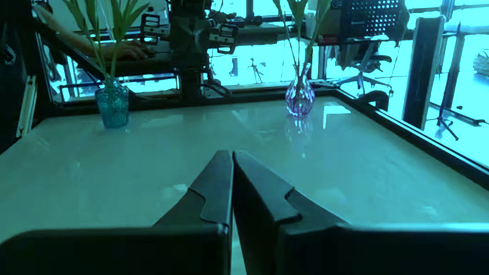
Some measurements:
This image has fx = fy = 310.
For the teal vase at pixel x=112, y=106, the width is 2.5 inches.
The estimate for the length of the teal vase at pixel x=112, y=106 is 4.2 inches.
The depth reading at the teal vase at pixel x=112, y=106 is 25.3 inches.
